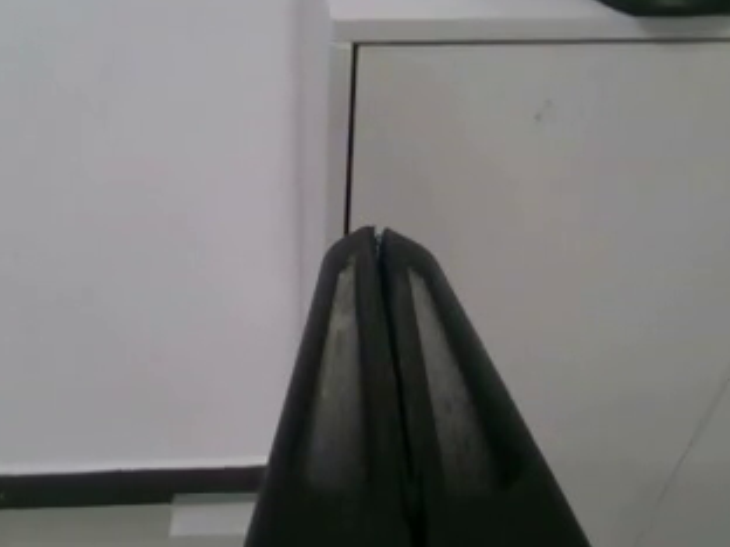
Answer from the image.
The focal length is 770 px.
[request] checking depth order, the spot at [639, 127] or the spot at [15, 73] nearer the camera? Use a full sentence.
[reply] From the camera's viewpoint, the closer of the spot at [639, 127] and the spot at [15, 73] is the spot at [639, 127].
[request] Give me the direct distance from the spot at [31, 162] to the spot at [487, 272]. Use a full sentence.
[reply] distance from the spot at [31, 162] to the spot at [487, 272] is roughly 394 mm
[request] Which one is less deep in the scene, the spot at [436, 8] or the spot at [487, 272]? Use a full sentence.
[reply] In this photo, of the spot at [436, 8] and the spot at [487, 272], the one closer to the camera is the spot at [436, 8].
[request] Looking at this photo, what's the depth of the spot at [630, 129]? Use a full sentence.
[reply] The z-distance from the camera to the spot at [630, 129] is 337 mm.
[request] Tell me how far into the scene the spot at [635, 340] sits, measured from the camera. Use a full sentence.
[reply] Looking through the camera, the spot at [635, 340] is about 424 mm away.
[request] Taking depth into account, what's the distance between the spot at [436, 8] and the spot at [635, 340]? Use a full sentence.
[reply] The segment joining the spot at [436, 8] and the spot at [635, 340] has a length of 224 mm.
